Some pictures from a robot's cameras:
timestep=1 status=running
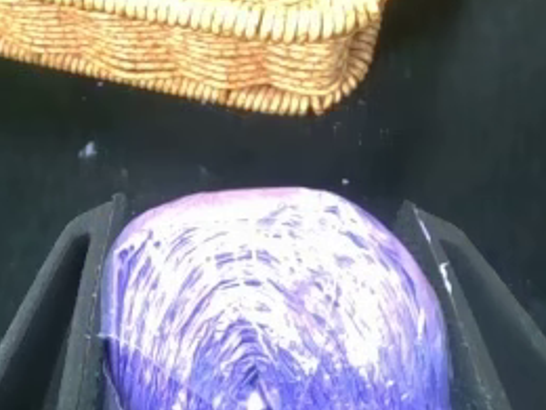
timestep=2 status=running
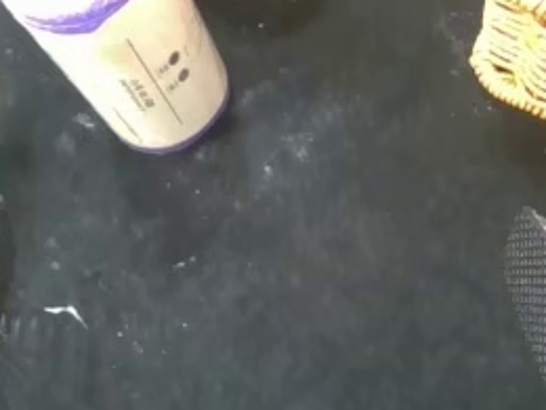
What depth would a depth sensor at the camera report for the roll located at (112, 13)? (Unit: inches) The depth is 9.8 in.
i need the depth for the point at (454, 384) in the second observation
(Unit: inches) The point at (454, 384) in the second observation sits about 10.5 in away.
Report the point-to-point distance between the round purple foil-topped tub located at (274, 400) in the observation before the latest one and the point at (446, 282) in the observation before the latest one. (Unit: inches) Looks like 1.3 in.
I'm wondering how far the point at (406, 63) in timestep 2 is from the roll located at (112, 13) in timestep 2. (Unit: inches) About 5.7 in, straight-line.
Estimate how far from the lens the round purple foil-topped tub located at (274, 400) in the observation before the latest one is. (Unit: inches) 3.4 in.
